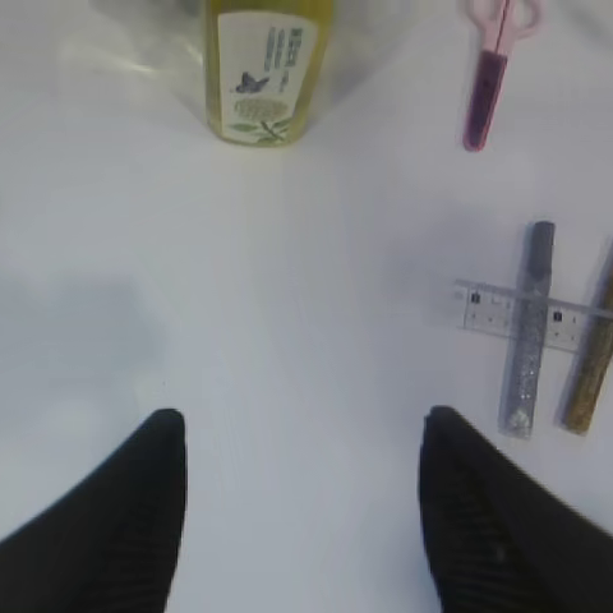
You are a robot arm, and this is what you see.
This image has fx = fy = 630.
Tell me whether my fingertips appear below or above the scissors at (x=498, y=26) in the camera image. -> below
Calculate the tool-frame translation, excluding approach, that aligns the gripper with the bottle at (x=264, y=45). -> 1.6 centimetres left and 7.2 centimetres up
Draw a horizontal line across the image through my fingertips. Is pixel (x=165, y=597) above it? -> no
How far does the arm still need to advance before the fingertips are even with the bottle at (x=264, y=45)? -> about 20.0 centimetres
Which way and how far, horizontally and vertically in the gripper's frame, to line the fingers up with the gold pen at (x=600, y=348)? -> 17.7 centimetres right and 9.4 centimetres down
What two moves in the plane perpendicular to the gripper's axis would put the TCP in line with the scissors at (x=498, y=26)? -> 13.2 centimetres right and 8.3 centimetres up
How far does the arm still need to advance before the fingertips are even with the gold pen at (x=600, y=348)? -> about 23.4 centimetres
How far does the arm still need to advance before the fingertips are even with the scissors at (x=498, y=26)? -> about 35.7 centimetres
